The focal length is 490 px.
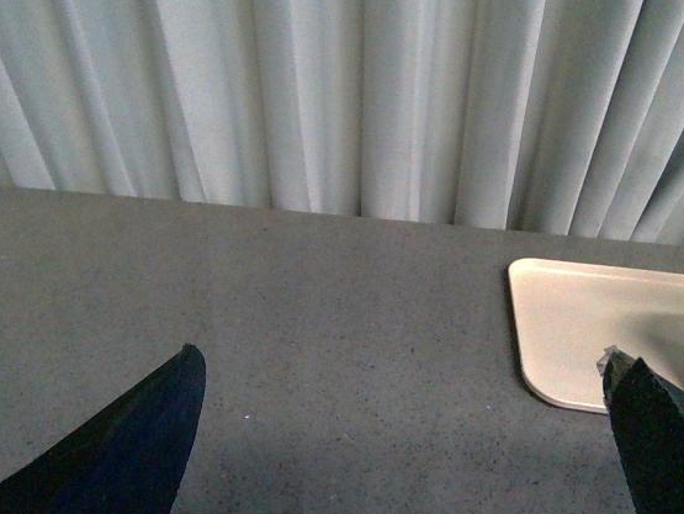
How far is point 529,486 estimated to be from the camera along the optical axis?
33.7 cm

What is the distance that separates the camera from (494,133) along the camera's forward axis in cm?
60.1

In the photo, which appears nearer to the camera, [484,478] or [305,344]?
[484,478]

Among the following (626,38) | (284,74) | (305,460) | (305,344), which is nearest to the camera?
(305,460)

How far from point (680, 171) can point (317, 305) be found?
0.48 meters

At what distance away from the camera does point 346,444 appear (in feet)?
1.21

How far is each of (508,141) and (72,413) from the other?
0.54 meters

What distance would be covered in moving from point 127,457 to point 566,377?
429 millimetres

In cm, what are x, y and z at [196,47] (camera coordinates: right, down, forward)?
(-17.8, -25.7, 60.8)

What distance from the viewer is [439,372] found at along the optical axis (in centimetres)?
43.5

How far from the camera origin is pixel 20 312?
0.51 m

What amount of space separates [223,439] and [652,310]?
0.46 metres

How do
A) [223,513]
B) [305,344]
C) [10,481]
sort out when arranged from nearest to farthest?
[10,481], [223,513], [305,344]

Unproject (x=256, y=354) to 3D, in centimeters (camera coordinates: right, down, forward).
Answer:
(-7.8, 9.0, 45.5)

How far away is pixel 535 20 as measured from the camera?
518 mm

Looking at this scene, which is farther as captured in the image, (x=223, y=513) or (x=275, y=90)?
(x=275, y=90)

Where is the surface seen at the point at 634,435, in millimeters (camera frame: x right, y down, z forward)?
(53, 32, 87)

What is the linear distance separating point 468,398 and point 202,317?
10.72 inches

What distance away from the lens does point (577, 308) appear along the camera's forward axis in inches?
20.43

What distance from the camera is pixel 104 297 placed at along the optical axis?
0.54 metres

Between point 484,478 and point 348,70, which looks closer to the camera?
point 484,478

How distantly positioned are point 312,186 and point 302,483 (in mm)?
438

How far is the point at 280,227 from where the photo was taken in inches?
27.15
